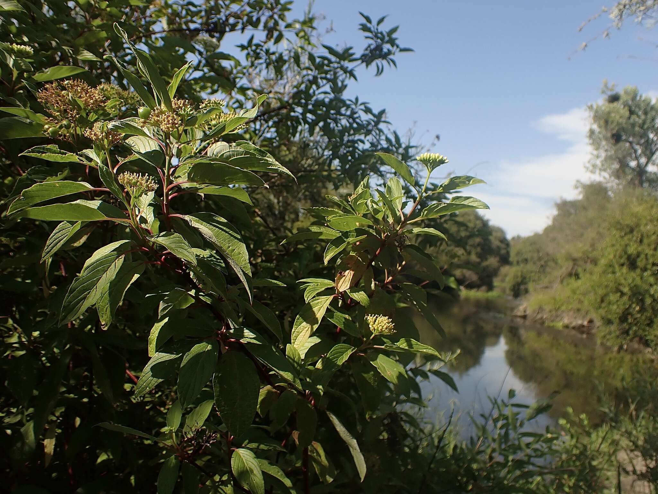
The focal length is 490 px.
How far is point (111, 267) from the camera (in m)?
0.392
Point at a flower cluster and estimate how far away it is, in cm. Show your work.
Location: (70, 99)
Endpoints: (37, 99), (106, 100)
Span in pixels = √((106 − 37)² + (100 − 99)²) = 69 px
Real span ≈ 6.6 cm
Depth = focal length × real span / span in pixels = 490 × 6.6 / 69 = 46.9 cm
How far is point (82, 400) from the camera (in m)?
0.554
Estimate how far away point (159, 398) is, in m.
0.624
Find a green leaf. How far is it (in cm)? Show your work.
Location: (75, 211)
Endpoints: (18, 214), (122, 211)
Span in pixels = √((122 − 18)² + (214 − 211)²) = 104 px
Real span ≈ 8.2 cm
Depth = focal length × real span / span in pixels = 490 × 8.2 / 104 = 38.6 cm
